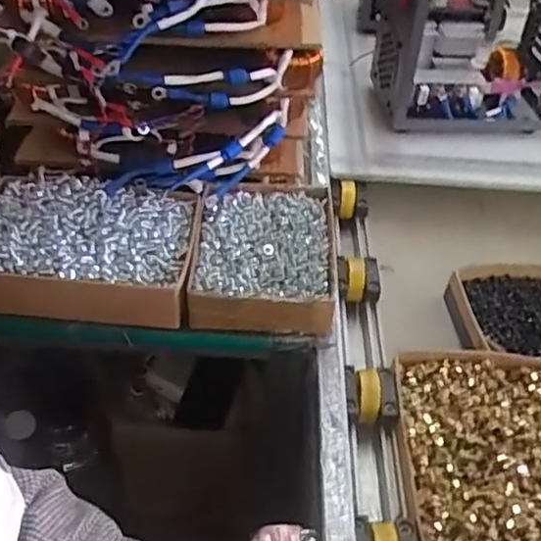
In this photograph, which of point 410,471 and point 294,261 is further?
point 294,261

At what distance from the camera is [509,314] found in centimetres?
68.2

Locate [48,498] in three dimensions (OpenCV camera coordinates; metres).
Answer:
(-0.138, 0.141, 0.389)

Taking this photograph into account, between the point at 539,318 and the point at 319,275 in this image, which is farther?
the point at 539,318

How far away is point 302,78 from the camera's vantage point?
0.608 meters

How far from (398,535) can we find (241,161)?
37.7cm

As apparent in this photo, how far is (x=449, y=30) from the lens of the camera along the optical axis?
0.852 metres

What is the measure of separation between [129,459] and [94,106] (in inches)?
19.48

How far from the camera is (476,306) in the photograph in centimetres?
68.9

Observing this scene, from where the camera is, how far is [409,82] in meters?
0.819

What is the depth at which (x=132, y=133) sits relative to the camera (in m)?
0.629

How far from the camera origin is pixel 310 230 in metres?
0.631

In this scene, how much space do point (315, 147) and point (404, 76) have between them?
155 mm

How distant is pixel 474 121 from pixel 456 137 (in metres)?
0.043

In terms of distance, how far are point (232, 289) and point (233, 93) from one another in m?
0.182

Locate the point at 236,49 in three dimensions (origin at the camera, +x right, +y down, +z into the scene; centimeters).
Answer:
(-3.2, -21.0, 58.7)

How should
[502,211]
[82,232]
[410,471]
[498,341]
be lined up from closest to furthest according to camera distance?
[410,471] → [82,232] → [498,341] → [502,211]

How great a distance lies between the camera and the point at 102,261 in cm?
55.9

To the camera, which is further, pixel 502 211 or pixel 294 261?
pixel 502 211

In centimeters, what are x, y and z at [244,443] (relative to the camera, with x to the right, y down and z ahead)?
(-3.5, 23.1, 84.0)

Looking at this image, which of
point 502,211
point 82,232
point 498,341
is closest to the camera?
point 82,232

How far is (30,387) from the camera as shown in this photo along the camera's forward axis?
3.587 feet

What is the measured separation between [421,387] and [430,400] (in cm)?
1.4
